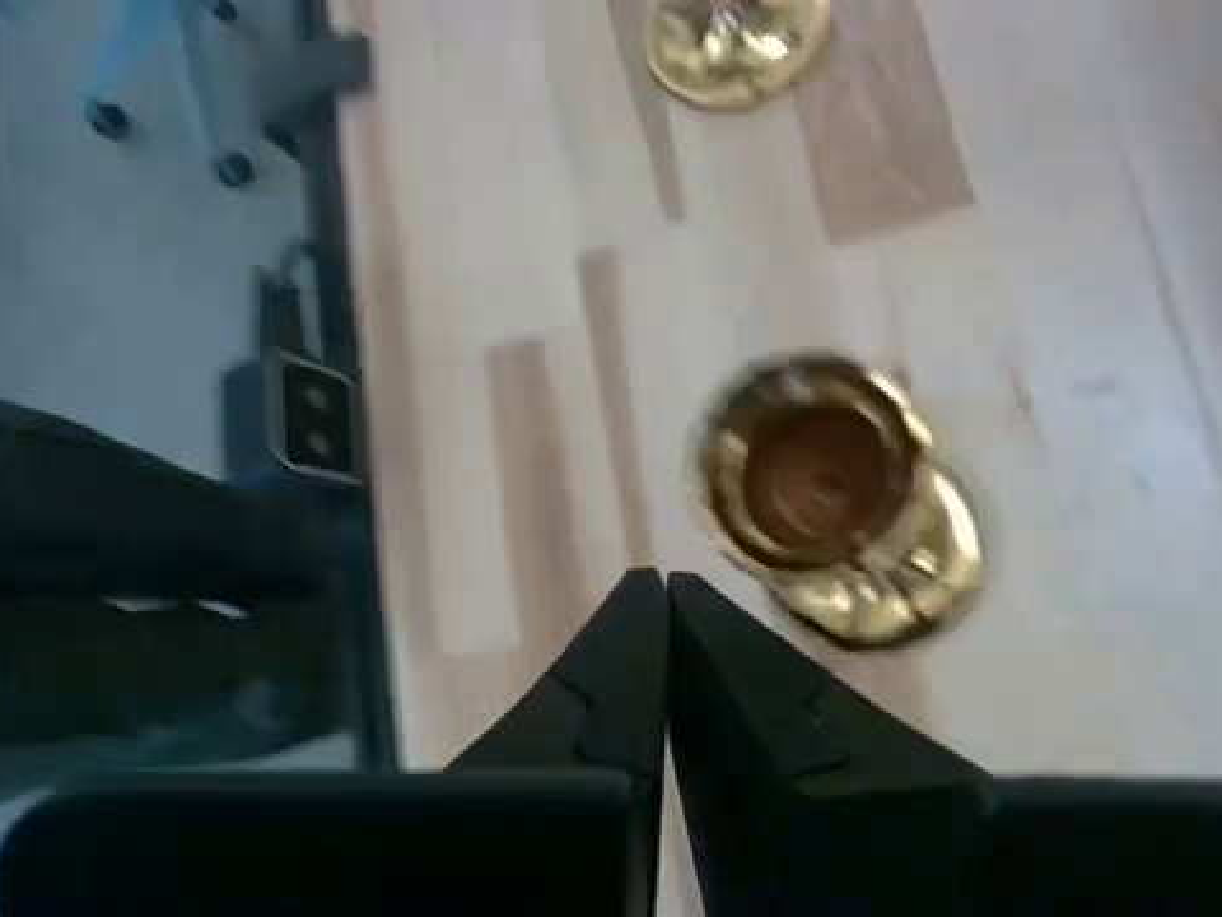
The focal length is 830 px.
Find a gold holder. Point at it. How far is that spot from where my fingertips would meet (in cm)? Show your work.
Where the fingertips would meet: pixel (672, 604), depth ≈ 10.9 cm
Gold holder: pixel (734, 49), depth ≈ 29.1 cm
Forward = object depth - fingertip depth = 29.1 - 10.9 = 18.2 cm
Right of the fingertips ≈ 4.0 cm
Down from the fingertips ≈ -16.4 cm
Total distance = √(forward² + right² + down²) = √(18.2² + 4.0² + (-16.4)²) = 24.8 cm
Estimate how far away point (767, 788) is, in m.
0.06
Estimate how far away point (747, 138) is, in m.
0.29
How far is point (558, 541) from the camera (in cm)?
29.5
